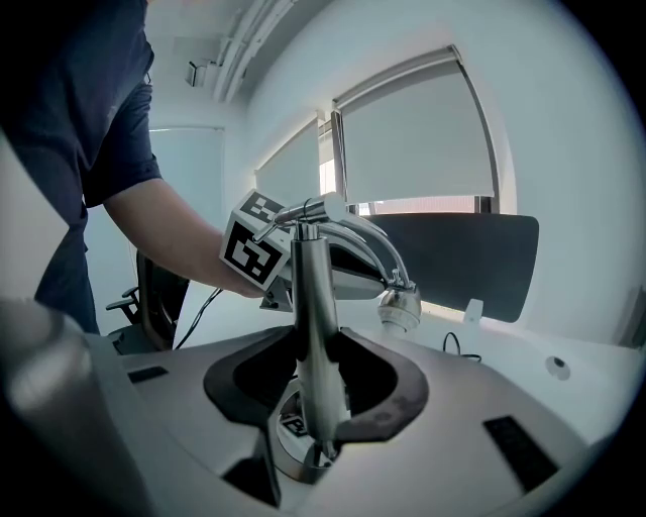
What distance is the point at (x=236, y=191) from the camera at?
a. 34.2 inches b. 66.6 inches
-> b
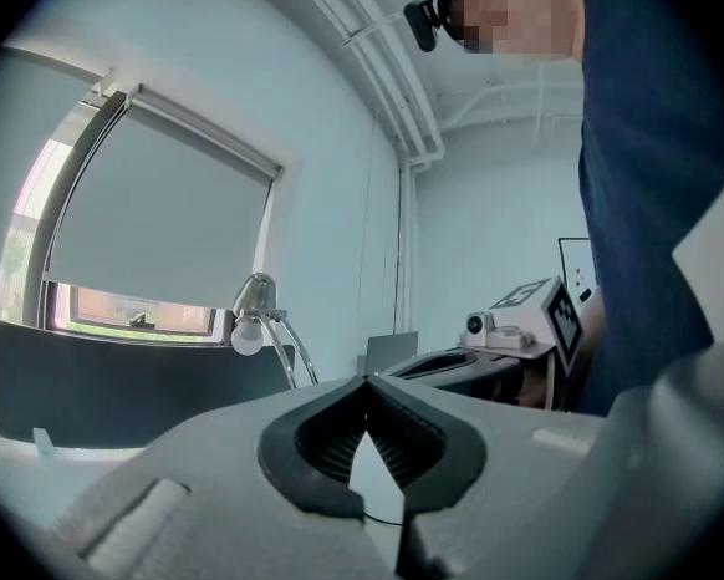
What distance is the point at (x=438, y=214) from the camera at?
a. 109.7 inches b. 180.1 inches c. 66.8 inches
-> c
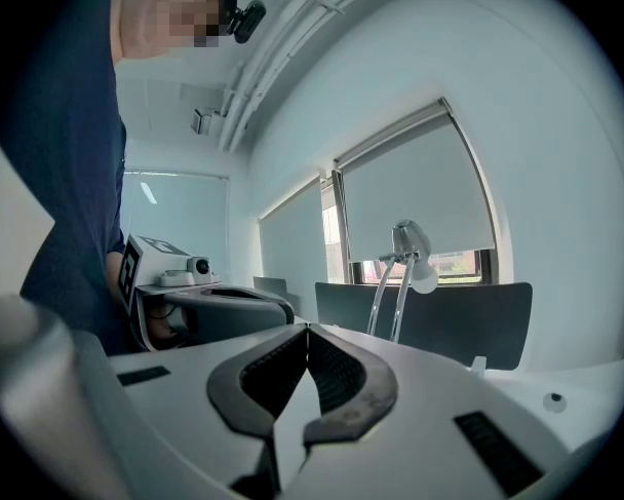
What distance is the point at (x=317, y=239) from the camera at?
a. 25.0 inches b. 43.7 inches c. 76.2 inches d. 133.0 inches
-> b
